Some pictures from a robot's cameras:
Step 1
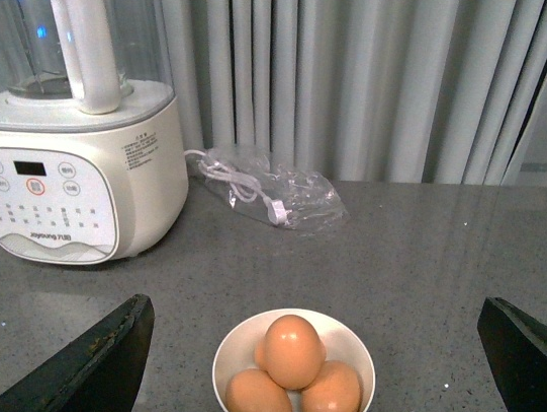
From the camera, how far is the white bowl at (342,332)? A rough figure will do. Depth: 323 millimeters.
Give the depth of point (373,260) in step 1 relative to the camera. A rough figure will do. Around 482 millimeters.
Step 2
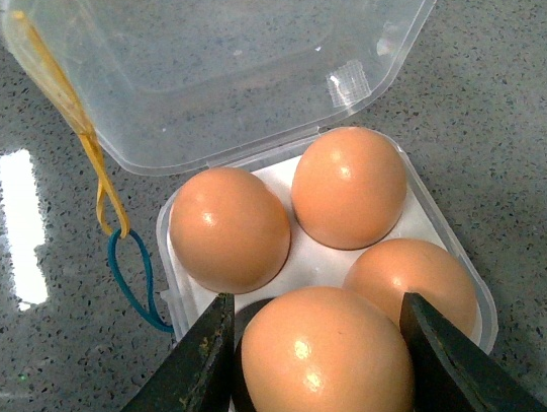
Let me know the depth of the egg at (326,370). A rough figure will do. Roughly 77 millimeters.
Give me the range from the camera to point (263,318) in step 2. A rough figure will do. I'd say 89 millimeters.
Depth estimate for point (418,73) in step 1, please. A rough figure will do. I'd estimate 602 millimeters.
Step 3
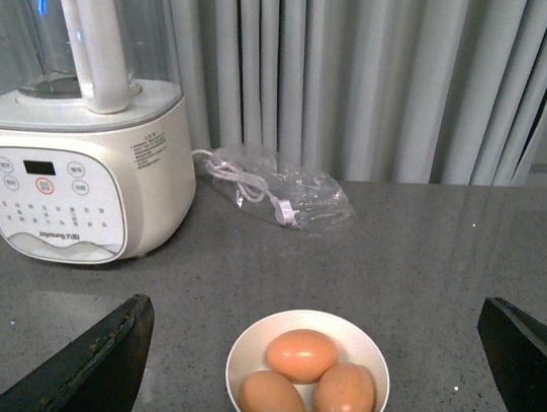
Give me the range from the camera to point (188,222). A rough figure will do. It's about 550 millimeters away.
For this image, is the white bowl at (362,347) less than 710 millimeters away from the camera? yes
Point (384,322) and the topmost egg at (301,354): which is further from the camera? Point (384,322) is further away.
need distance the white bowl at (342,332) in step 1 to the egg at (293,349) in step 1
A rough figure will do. Somewhere around 67 millimeters.
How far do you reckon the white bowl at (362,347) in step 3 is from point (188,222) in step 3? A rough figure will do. I'd say 314 millimeters.
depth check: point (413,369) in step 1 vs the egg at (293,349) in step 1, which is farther point (413,369) in step 1
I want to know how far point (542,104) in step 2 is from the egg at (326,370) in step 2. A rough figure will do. Around 213 millimeters, point to point.
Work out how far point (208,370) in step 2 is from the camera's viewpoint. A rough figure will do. 74 millimeters from the camera.
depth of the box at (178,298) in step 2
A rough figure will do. Looks like 142 millimeters.
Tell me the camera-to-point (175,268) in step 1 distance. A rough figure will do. It's roughly 463 millimeters from the lens.
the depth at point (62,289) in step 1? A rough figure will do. Its depth is about 428 millimeters.
